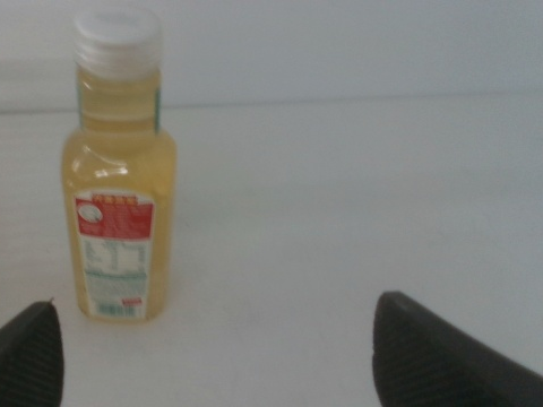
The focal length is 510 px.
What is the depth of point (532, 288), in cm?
40.1
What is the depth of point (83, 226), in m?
0.273
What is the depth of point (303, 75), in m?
0.549
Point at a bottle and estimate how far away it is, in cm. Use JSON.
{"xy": [118, 153], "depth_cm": 25.0}
